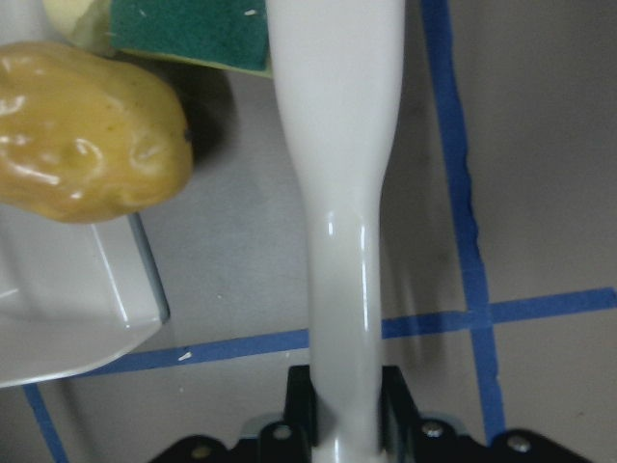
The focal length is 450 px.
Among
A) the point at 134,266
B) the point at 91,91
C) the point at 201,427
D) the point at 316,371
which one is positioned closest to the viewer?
the point at 316,371

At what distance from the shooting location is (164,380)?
0.232 m

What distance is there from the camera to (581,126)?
0.559 feet

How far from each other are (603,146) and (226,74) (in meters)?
0.151

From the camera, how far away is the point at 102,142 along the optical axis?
0.156m

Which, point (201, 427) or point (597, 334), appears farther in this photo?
point (201, 427)

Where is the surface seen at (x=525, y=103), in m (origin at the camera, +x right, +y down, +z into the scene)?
(0.083, -0.050, 0.171)

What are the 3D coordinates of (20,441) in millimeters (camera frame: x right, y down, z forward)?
(-170, 122, 260)

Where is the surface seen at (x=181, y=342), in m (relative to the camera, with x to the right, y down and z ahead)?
(-0.064, 0.055, 0.224)

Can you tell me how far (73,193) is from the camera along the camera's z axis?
6.30 inches

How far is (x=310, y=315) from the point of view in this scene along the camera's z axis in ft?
0.446

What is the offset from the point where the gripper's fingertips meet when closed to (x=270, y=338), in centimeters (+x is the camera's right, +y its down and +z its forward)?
(-3.1, -0.7, 5.5)

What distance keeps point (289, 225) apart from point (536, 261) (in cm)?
10.6

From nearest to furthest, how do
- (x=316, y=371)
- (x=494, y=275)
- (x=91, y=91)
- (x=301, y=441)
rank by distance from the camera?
(x=301, y=441)
(x=316, y=371)
(x=91, y=91)
(x=494, y=275)

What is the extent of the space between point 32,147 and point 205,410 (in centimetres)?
15.2

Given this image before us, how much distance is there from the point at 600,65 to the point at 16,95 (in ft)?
0.680

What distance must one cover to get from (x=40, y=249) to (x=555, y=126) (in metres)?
0.235

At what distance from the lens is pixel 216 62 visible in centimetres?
16.9

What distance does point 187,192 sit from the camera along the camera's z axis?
0.201 meters

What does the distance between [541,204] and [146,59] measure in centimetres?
17.3

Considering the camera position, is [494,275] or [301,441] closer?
[301,441]

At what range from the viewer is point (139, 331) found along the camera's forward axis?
221 millimetres

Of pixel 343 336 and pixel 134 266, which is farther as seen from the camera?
pixel 134 266

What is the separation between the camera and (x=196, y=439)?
0.107 m

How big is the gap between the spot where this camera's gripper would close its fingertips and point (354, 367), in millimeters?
34

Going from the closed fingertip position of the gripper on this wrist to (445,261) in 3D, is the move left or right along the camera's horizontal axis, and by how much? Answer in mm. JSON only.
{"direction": "right", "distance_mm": 46}

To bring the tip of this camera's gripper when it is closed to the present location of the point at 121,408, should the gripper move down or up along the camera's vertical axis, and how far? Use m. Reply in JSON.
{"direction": "down", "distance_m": 0.037}
